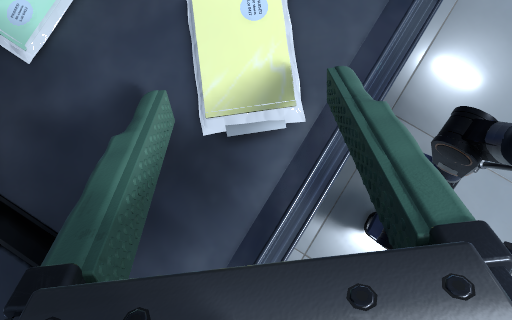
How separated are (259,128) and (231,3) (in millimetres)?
73

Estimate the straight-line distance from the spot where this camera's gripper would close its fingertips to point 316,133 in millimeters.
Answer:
53

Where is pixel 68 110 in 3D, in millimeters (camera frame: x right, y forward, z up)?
(-111, 209, 29)

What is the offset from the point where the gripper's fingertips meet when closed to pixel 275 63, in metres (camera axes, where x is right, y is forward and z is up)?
(0.015, 0.032, 0.024)

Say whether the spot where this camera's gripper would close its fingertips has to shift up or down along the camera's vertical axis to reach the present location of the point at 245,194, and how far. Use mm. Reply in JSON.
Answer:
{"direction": "down", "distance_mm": 50}

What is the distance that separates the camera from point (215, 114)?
0.646ft

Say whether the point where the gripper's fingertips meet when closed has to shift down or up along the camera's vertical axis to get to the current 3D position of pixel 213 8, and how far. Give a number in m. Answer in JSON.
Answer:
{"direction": "up", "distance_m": 0.056}

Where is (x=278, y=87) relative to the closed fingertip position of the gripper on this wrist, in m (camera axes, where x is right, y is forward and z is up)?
(0.016, 0.031, 0.010)

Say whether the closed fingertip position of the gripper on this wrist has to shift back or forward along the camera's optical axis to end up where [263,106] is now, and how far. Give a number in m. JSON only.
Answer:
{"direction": "forward", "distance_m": 0.030}

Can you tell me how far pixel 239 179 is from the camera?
0.659ft

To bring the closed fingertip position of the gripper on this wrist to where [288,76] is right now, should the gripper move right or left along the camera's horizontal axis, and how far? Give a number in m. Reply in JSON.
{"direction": "right", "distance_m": 0.022}

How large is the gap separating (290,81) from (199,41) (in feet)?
0.185

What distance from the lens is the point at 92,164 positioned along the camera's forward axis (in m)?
0.206

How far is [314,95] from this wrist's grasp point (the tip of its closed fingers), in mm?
53

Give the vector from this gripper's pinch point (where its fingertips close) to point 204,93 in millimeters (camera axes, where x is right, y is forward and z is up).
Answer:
(-25, 33, 7)

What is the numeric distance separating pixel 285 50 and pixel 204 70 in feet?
0.153

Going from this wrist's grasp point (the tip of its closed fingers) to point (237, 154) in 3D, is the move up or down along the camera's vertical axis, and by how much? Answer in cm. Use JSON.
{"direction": "down", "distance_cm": 2.7}

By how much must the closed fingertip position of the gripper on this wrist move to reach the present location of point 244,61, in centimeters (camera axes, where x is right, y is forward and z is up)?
(-0.3, 3.3, 2.5)

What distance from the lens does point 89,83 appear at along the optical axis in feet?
0.688

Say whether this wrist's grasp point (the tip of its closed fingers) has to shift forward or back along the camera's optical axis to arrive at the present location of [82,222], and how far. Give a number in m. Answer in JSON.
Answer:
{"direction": "back", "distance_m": 0.071}
